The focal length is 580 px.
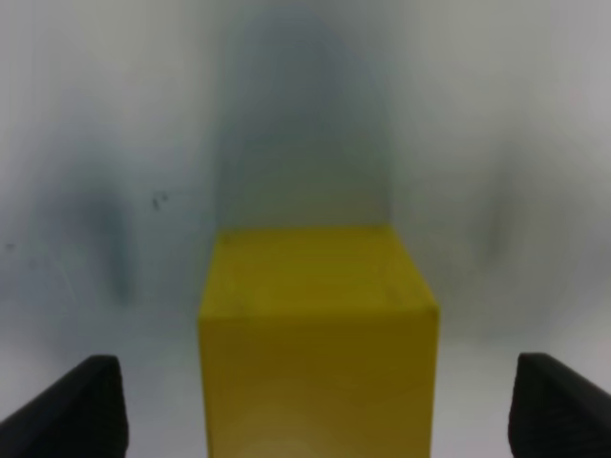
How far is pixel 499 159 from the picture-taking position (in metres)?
0.13

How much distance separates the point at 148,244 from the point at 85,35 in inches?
1.83

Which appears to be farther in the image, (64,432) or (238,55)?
(238,55)

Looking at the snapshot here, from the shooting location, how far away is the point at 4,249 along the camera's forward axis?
5.23 inches

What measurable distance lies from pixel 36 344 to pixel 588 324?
14.0 centimetres

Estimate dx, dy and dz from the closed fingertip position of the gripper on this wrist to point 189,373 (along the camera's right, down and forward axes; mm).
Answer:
(-34, 6, 25)

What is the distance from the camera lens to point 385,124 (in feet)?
0.42

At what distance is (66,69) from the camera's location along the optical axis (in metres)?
0.12

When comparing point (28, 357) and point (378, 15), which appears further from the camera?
point (28, 357)

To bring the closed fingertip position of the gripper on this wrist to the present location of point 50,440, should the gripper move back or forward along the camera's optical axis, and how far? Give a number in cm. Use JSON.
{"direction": "back", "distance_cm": 4.0}

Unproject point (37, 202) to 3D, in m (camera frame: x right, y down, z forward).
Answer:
(-0.060, -0.007, 0.129)

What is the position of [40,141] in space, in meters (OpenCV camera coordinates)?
(-0.057, -0.019, 0.124)

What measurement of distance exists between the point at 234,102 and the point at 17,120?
0.04 meters

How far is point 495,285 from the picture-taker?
0.483ft

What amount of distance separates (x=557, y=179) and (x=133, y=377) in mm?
115

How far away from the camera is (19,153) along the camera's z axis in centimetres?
12.5

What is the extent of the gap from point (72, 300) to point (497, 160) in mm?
105

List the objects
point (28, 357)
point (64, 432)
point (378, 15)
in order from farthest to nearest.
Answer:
point (28, 357) → point (378, 15) → point (64, 432)

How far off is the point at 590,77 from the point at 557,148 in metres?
0.02

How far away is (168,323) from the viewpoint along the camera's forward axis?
14.3cm

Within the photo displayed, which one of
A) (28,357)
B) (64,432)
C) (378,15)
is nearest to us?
(64,432)

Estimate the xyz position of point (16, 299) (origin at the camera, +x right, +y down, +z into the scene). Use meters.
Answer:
(-0.069, 0.016, 0.138)

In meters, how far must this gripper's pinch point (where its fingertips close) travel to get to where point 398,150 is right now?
0.05

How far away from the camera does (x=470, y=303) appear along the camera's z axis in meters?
0.15

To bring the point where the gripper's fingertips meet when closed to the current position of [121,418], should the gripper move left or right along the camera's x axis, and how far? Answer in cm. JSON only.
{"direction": "left", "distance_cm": 3.3}

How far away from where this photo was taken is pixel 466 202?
138 millimetres
